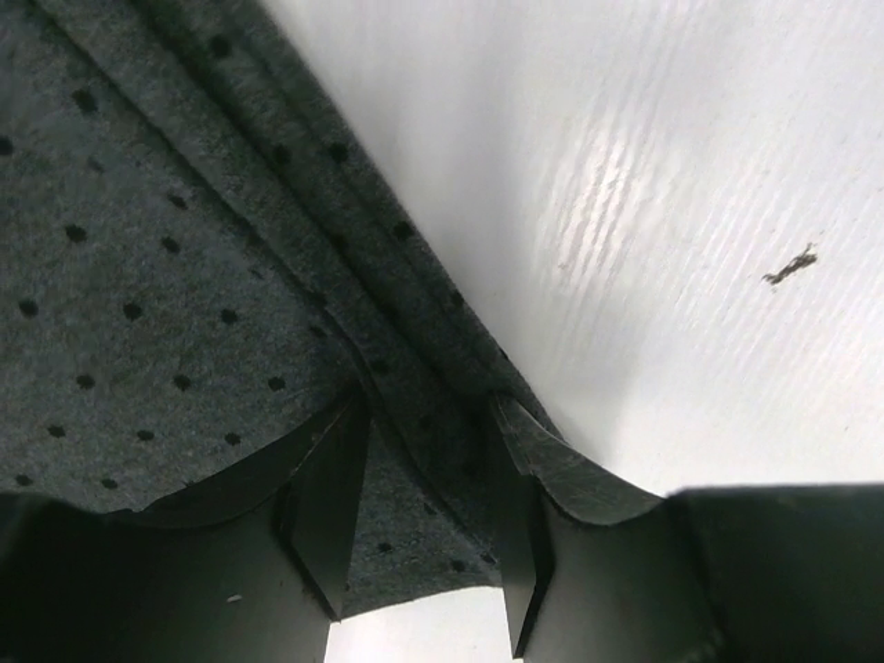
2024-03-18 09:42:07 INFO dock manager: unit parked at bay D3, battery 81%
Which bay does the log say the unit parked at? D3
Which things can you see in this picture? dotted dark grey fabric, white surface, gripper fingers
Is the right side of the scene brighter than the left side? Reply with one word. Yes
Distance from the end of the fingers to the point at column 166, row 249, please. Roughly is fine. Roughly 7 cm.
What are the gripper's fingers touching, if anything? dark grey fabric with black dots
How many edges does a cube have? 12 edges
